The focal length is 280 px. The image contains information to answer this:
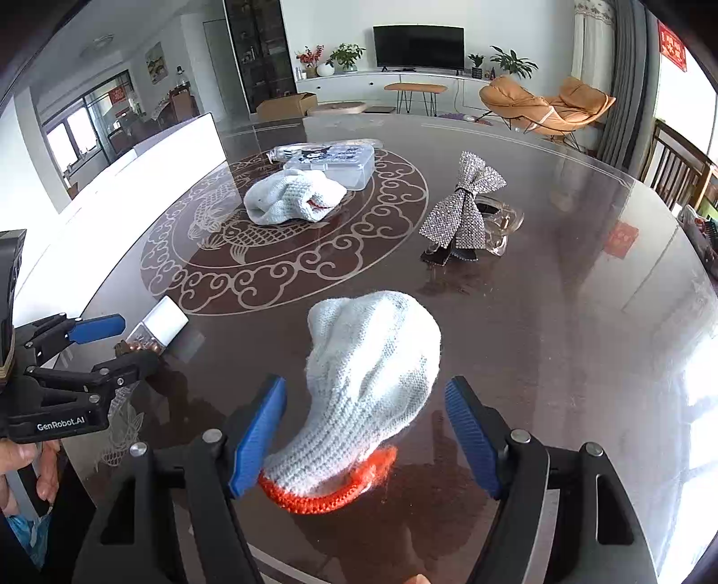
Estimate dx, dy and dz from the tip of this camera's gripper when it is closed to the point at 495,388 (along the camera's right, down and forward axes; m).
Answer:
(0.072, 0.009, 0.007)

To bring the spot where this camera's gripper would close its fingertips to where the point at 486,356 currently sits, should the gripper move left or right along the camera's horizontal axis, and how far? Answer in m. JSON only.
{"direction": "right", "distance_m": 0.071}

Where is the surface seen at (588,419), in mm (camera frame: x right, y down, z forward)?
(135, 67, 113)

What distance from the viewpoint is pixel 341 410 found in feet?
0.31

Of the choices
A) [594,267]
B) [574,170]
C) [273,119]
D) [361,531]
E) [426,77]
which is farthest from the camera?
[273,119]

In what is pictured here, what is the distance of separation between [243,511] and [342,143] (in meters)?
0.36

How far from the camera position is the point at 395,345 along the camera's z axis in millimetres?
104

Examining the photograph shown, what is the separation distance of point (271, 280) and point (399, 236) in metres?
0.11

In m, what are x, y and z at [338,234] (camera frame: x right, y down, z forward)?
(-0.022, -0.061, 0.226)

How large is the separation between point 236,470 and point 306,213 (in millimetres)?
201

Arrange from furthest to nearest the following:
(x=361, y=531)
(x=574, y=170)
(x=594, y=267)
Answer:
(x=574, y=170)
(x=594, y=267)
(x=361, y=531)

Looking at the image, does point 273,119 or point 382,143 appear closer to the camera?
point 382,143

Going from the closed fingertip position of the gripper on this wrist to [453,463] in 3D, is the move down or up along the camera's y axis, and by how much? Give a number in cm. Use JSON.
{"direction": "down", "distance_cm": 4.1}

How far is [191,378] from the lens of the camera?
0.509ft

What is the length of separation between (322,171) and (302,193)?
70 mm

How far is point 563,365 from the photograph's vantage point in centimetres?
13.7

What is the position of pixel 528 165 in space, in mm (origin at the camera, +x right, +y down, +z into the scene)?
(239, -206, 308)

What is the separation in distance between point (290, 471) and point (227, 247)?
8.54 inches

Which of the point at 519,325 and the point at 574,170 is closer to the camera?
the point at 519,325

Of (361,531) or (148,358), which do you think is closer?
(361,531)

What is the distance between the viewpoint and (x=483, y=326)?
0.16 meters

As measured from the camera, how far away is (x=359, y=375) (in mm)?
98

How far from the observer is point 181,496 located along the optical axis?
0.10 metres

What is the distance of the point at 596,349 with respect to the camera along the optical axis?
0.454ft

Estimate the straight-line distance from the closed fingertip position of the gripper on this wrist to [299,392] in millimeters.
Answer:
43

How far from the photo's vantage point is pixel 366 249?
21.1 centimetres

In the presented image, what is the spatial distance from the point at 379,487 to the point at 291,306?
0.13 m
